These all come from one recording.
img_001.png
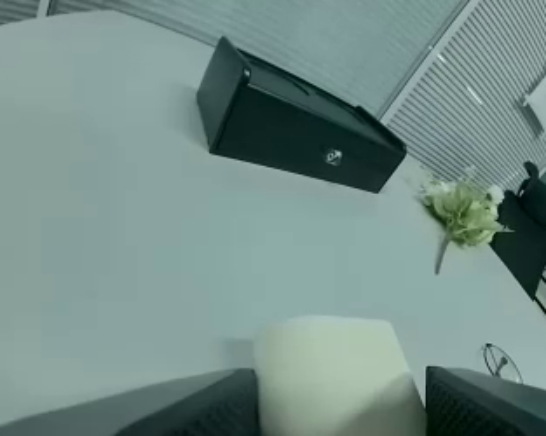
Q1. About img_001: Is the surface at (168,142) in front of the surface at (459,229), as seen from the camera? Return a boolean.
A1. True

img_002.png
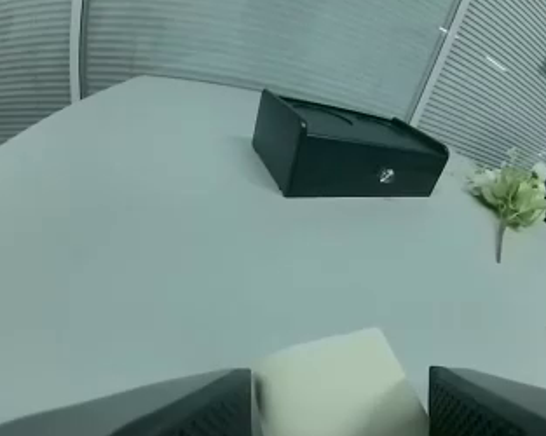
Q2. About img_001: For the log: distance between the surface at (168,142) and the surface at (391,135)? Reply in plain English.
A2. The estimated distance from the surface at (391,135) to the surface at (168,142) is 29.0 cm.

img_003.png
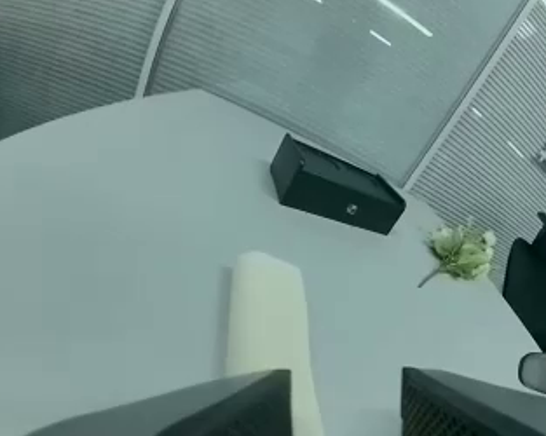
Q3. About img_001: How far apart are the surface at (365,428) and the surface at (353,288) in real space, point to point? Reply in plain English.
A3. Straight-line distance, the surface at (365,428) to the surface at (353,288): 12.2 cm.

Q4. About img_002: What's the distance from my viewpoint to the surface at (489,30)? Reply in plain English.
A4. Relative to the camera, the surface at (489,30) sits at a depth of 64.9 cm.

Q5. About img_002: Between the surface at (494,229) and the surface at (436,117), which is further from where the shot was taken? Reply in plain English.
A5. Comparing the surface at (436,117) with the surface at (494,229), the object at greater depth is the surface at (436,117).

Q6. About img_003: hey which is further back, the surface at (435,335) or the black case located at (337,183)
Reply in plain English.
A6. In terms of distance to the camera, between the surface at (435,335) and the black case located at (337,183) the larger belongs to the black case located at (337,183).

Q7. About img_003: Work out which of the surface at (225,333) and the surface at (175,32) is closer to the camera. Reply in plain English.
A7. Of the surface at (225,333) and the surface at (175,32), the lower depth value goes to the surface at (225,333).

